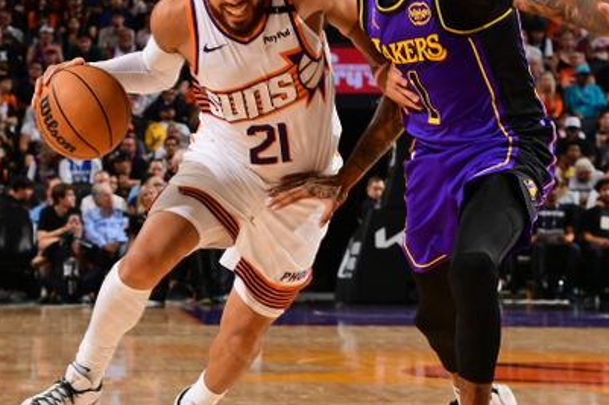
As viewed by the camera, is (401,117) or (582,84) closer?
(401,117)

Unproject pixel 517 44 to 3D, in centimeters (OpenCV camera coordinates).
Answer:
(64, -47, 467)

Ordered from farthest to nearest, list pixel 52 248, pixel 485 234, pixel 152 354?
1. pixel 52 248
2. pixel 152 354
3. pixel 485 234

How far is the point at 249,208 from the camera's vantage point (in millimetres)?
4996

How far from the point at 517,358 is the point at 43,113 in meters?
4.59

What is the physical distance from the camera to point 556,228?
15077 millimetres

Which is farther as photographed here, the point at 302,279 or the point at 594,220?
the point at 594,220

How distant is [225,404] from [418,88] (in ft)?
7.74

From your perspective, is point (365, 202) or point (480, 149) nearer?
point (480, 149)

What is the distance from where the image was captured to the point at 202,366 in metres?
8.40

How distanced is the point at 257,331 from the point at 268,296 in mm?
123

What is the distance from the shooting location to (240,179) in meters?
4.98

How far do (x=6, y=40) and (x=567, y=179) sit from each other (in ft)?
21.2

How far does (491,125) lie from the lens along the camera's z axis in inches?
184

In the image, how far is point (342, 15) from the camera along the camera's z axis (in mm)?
4903

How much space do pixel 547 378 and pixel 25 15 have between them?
1154 centimetres

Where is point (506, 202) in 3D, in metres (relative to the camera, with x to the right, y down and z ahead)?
(0.58, 0.00, 4.52)

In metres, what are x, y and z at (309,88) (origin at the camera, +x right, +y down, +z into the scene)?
(0.01, -0.37, 4.98)

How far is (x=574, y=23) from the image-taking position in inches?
160

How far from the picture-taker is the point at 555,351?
957cm

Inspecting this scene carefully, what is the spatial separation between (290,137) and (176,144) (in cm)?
1018

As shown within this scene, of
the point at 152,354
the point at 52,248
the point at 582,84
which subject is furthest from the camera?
the point at 582,84

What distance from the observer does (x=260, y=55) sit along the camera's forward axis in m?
4.87
